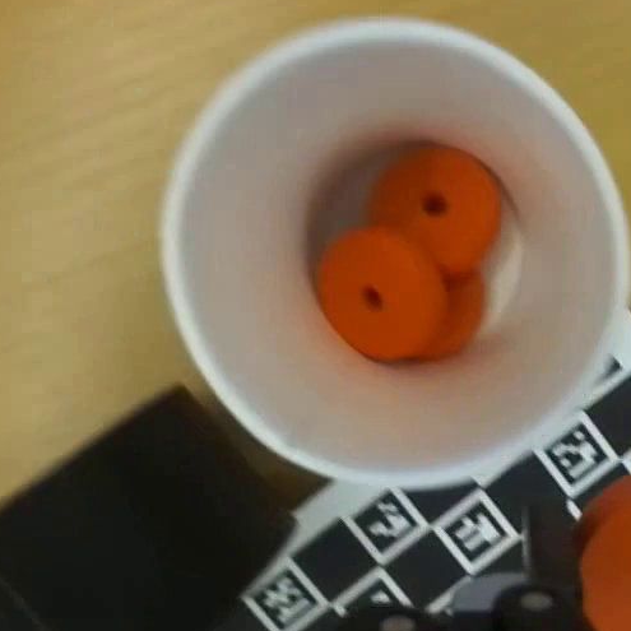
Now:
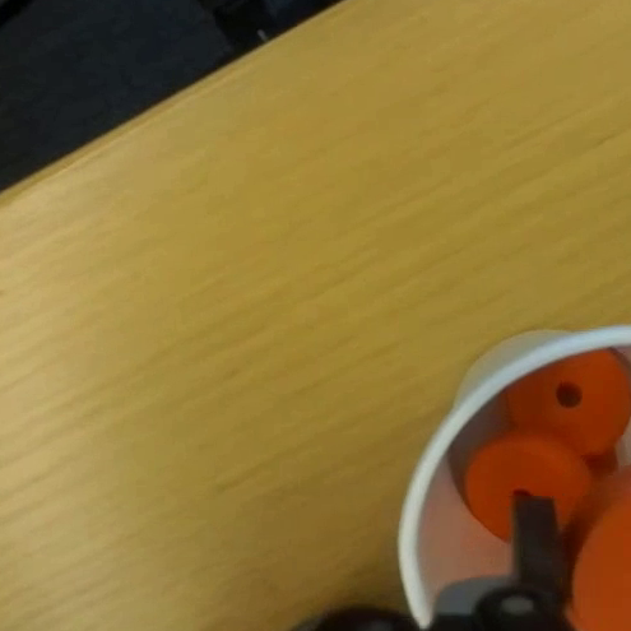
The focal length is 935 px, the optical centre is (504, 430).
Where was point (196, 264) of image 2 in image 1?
[91, 31]
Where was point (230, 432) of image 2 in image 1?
[104, 211]
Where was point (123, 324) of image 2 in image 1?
[11, 82]
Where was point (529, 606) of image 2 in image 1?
on the gripper
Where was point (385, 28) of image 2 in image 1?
out of view
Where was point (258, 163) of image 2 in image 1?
out of view
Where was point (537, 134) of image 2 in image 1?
out of view
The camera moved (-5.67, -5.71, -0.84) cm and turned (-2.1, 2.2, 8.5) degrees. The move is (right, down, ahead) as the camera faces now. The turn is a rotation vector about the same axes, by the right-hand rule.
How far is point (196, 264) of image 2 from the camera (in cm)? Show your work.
Same point in image 1: (91, 31)
Lens distortion: small
Corrected for the turn = (91, 31) rotated by (2.1, -2.2, -8.5) degrees = (-19, 53)
Disparity in x = -19 − 196 = -215 px
Pixels from centre = -19 − 504 = -523 px
Depth = (focal length × move right − pixels from centre × move ahead) ÷ disparity = (935 × (-5.67) − (-523) × (-0.84)) ÷ (-215) = (-5301.45 − 439.32) ÷ (-215) = -5740.77 ÷ (-215) = 26.7 cm
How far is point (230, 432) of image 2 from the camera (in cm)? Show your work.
Same point in image 1: (104, 211)
Lens distortion: small
Corrected for the turn = (104, 211) rotated by (2.1, -2.2, -8.5) degrees = (26, 236)
Disparity in x = 26 − 230 = -204 px
Pixels from centre = 26 − 504 = -478 px
Depth = (focal length × move right − pixels from centre × move ahead) ÷ disparity = (935 × (-5.67) − (-478) × (-0.84)) ÷ (-204) = (-5301.45 − 401.52) ÷ (-204) = -5702.97 ÷ (-204) = 28.0 cm
